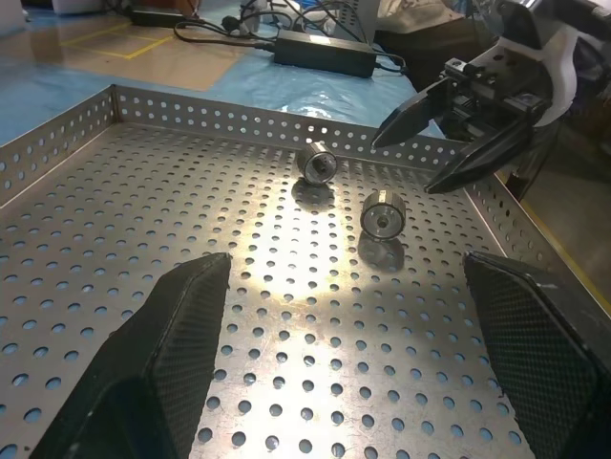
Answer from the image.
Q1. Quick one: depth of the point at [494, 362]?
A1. 8.4 cm

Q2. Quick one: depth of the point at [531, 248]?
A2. 28.2 cm

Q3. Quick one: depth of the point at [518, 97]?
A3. 24.4 cm

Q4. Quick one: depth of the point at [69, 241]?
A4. 24.4 cm

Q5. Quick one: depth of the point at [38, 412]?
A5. 15.8 cm

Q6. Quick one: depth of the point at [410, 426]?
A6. 17.5 cm

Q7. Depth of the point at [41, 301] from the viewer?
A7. 20.2 cm

